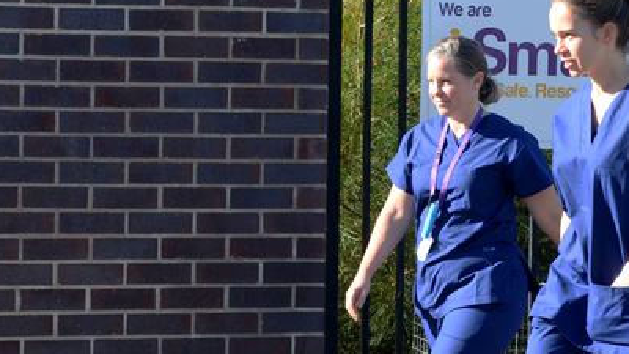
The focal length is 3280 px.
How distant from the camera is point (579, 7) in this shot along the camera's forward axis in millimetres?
8851

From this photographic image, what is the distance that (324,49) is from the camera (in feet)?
38.2

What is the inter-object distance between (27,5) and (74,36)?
0.20 metres

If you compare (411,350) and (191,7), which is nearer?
(191,7)

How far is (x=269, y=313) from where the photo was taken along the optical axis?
1168cm

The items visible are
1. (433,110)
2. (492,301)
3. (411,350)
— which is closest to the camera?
(492,301)

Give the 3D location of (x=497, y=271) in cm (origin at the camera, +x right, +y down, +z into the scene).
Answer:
(58, 30, 1036)

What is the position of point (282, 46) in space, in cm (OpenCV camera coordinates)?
(-11, -46, 1157)

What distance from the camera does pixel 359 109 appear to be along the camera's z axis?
15350mm

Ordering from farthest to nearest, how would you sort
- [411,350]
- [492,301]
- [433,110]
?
1. [411,350]
2. [433,110]
3. [492,301]

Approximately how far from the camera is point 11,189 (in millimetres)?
11223

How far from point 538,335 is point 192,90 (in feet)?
8.93

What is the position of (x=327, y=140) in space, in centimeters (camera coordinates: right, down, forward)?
(5, -13, 1191)

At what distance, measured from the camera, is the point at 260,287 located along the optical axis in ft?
38.2

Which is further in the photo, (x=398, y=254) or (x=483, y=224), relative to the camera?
(x=398, y=254)

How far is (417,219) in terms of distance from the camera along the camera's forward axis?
10.9m

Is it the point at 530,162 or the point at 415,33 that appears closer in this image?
the point at 530,162

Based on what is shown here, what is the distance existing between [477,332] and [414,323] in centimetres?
465

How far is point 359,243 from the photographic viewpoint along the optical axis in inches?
590

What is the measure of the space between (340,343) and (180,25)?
4.24 meters

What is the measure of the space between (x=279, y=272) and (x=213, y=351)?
14.4 inches

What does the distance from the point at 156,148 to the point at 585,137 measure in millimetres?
2841

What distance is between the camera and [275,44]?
37.9ft
